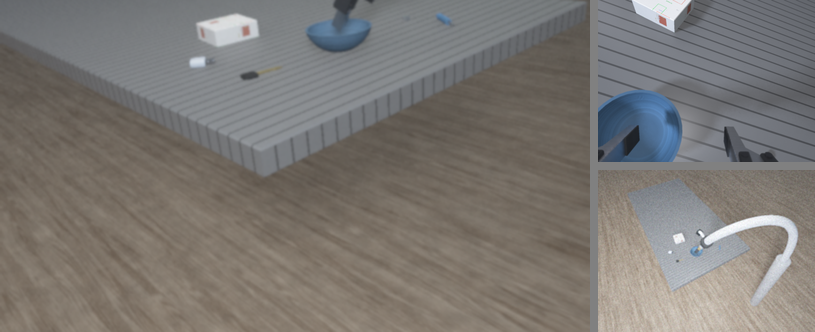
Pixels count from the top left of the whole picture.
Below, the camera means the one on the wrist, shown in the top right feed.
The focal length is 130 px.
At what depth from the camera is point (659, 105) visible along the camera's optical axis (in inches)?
5.75

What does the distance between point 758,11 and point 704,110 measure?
0.237 meters

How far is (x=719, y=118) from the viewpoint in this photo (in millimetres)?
168

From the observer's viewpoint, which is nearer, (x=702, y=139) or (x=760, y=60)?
(x=702, y=139)

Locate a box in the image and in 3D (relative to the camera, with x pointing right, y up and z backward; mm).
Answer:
(665, 11), at (-60, 101, -187)

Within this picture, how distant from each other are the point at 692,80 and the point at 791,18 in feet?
0.867

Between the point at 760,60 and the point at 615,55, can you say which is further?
the point at 760,60

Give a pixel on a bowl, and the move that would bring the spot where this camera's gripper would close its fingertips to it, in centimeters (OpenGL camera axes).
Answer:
(650, 121), offset (-4.1, 0.3, -2.7)

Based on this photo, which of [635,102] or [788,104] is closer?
[635,102]

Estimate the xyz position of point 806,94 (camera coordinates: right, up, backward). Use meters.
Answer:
(0.162, -0.021, -0.210)

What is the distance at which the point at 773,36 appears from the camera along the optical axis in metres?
0.248

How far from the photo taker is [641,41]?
7.43 inches

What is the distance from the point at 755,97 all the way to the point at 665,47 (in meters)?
0.152

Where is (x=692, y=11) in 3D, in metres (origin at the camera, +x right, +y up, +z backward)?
(-0.026, 0.124, -0.231)

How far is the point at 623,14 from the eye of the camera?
0.201 metres

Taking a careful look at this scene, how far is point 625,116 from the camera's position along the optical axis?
14.2 cm

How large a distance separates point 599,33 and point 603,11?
4.1 centimetres

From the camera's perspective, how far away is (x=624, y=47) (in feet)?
0.591

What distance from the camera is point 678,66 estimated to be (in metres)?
0.185
